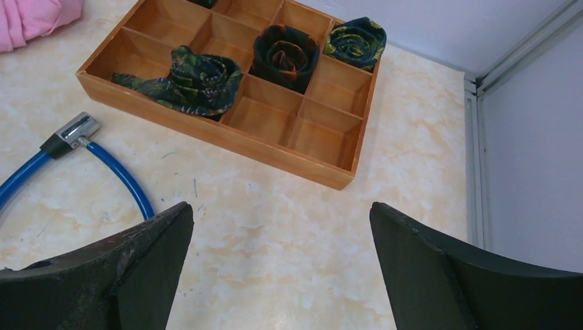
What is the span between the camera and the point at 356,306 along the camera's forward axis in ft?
1.134

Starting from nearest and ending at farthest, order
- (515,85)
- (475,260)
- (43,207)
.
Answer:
(475,260) → (43,207) → (515,85)

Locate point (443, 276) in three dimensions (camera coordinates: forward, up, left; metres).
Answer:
(0.082, -0.030, -0.042)

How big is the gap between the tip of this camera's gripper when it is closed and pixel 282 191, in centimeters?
23.4

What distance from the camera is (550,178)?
0.408m

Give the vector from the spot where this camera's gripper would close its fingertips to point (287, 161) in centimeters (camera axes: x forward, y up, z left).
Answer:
(22.1, 2.8, 0.1)

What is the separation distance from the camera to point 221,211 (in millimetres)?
356

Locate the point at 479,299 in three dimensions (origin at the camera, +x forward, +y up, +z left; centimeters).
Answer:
(6.7, -3.0, -4.3)

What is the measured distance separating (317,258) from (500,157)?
380 mm

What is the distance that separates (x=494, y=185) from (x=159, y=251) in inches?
21.79

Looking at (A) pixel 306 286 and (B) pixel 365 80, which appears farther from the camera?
(B) pixel 365 80

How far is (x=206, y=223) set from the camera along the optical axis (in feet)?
1.138

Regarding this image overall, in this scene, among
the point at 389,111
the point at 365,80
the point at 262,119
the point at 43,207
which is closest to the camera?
the point at 43,207

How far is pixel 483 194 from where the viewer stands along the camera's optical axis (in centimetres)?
50.0

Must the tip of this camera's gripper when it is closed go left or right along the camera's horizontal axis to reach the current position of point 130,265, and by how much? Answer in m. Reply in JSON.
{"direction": "left", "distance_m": 0.044}

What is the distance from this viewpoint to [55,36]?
402 mm

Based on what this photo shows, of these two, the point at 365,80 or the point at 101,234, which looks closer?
the point at 101,234

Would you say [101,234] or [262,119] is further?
[262,119]

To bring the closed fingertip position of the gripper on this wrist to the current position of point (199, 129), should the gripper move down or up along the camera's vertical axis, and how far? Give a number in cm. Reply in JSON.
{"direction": "up", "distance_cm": 6.6}

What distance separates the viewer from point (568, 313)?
0.050 metres

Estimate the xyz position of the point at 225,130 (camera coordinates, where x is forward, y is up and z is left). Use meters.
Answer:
(0.348, 0.043, 0.077)

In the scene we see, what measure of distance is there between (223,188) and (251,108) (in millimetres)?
123

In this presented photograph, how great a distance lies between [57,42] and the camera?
39.9 cm

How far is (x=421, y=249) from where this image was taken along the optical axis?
9.5cm

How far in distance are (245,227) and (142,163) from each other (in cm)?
14.6

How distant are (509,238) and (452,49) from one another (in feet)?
1.152

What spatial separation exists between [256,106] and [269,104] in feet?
0.061
